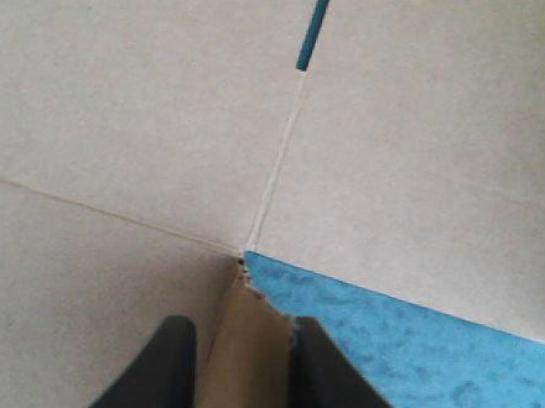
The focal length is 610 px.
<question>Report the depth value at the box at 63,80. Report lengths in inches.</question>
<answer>Roughly 7.0 inches.</answer>
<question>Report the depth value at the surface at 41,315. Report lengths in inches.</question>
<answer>Roughly 6.8 inches.</answer>
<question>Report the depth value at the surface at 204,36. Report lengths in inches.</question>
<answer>Roughly 7.3 inches.</answer>
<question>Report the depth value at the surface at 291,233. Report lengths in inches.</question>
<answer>Roughly 7.4 inches.</answer>
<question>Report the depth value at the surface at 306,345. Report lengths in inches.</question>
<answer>Roughly 4.1 inches.</answer>
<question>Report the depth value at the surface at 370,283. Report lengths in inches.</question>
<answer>Roughly 7.5 inches.</answer>
